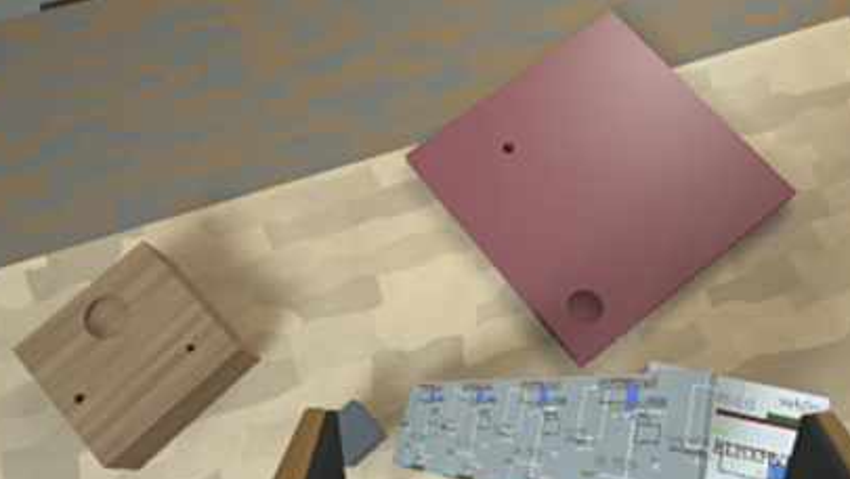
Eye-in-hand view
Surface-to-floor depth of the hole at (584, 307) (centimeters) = 0.6
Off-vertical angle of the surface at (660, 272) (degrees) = 90
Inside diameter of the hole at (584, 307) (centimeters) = 2.1
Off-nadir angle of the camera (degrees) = 21
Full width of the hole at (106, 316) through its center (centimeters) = 2.5
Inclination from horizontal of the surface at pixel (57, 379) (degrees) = 0
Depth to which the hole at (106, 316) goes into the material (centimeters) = 0.4
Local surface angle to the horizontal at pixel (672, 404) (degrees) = 59
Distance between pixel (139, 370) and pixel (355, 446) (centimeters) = 12.0
